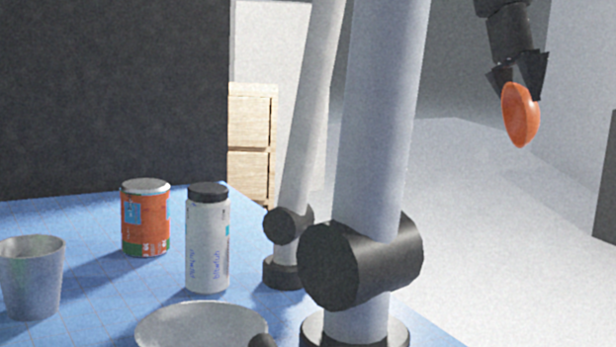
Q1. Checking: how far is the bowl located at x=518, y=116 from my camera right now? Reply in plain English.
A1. Close to 84.5 cm.

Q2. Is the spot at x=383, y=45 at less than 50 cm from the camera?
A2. no

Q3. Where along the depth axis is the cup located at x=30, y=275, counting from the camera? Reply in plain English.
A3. 85.1 cm from the camera.

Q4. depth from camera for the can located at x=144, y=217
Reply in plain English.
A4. About 106.7 cm.

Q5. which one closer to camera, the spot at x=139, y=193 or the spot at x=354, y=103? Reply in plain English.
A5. I'd say the spot at x=354, y=103.

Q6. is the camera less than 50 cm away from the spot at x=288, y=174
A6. no

